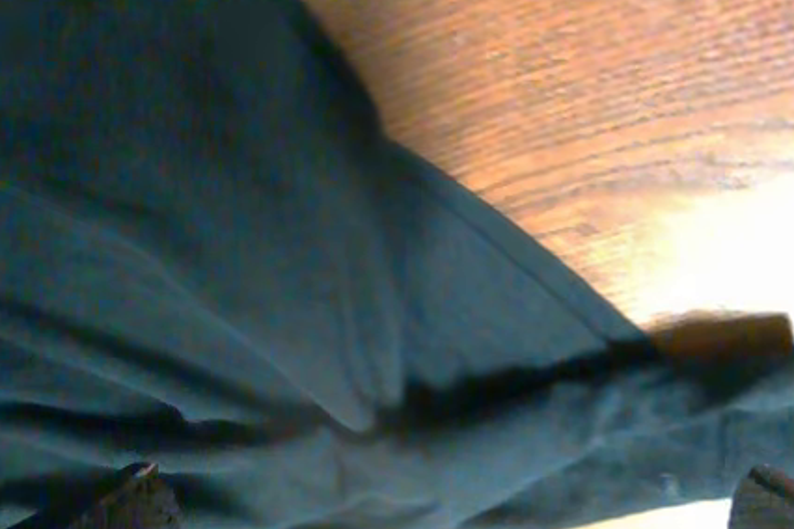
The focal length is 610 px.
aligned with the fabric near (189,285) within 4.8 centimetres? Answer: No
how much further forward from the gripper tips to the fabric Answer: Around 10.1 centimetres
